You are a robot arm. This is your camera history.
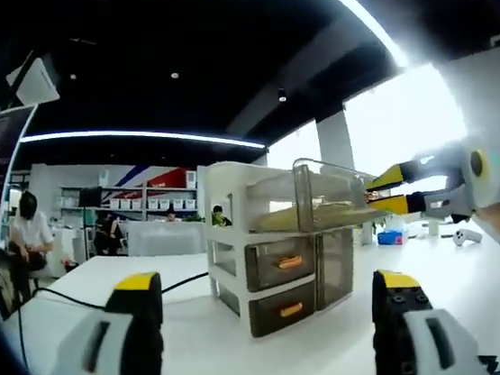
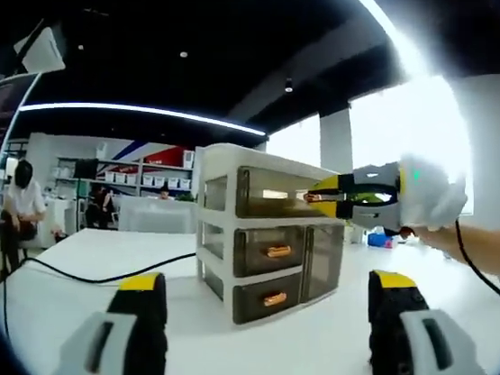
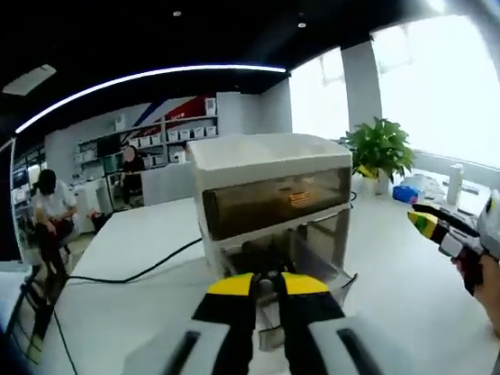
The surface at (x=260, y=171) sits 8.3 in from the camera.
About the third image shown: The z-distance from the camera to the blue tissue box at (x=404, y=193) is 23.4 in.
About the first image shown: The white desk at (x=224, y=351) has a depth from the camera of 6.6 in.
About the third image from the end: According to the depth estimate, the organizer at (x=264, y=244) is 8.7 in from the camera.
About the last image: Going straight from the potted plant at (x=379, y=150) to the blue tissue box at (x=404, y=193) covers 8.5 in.
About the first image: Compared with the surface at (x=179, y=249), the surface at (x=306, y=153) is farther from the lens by 98.1 in.
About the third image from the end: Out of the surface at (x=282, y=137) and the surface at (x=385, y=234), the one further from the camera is the surface at (x=282, y=137).
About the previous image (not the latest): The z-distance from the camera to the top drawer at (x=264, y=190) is 9.1 in.
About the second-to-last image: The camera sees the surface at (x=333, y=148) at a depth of 109.1 in.
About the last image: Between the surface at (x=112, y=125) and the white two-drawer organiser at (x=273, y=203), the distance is 216.6 in.
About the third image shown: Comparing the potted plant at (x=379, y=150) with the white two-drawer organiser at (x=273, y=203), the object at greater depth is the potted plant.
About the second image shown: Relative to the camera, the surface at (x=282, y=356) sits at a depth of 5.5 in.
